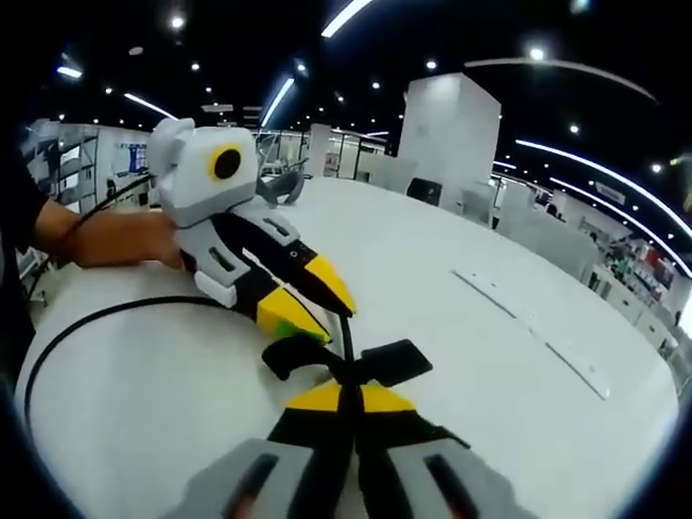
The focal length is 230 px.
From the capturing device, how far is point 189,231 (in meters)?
0.136

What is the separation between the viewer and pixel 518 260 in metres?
0.464

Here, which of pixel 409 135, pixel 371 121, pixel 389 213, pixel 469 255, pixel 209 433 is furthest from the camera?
pixel 371 121

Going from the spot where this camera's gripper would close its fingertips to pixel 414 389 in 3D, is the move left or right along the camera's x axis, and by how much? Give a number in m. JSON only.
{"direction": "right", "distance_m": 0.032}

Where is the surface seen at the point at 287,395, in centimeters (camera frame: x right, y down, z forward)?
(-3.5, 6.9, 11.5)

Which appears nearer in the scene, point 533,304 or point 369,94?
point 533,304

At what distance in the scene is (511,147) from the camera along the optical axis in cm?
375.3

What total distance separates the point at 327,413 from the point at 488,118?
142.26 inches

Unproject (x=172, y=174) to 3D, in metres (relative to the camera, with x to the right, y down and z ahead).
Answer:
(-0.117, -0.068, 0.108)

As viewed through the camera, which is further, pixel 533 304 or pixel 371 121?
pixel 371 121

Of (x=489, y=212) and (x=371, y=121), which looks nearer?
(x=489, y=212)

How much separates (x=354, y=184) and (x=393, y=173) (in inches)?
13.49

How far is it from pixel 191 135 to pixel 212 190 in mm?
44

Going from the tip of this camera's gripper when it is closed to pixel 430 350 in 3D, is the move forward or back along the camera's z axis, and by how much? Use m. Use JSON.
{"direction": "forward", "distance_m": 0.037}

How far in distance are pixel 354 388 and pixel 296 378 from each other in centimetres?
3.6

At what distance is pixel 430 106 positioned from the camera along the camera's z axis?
2260 millimetres

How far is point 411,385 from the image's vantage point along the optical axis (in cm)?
13.3

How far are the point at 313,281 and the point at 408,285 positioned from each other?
133 millimetres

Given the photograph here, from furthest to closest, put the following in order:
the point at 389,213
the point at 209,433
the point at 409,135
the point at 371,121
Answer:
the point at 371,121
the point at 409,135
the point at 389,213
the point at 209,433

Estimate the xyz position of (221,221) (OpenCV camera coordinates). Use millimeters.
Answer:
(-102, -44, 161)

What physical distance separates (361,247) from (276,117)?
267.10 inches

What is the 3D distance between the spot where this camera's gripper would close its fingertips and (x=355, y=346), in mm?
33

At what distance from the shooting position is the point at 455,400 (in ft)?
0.400

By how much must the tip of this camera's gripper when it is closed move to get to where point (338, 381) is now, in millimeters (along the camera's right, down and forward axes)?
(-17, 8, -1)

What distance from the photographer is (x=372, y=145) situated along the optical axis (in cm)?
580.0

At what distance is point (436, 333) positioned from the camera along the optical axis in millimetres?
184

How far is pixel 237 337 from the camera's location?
0.147 m
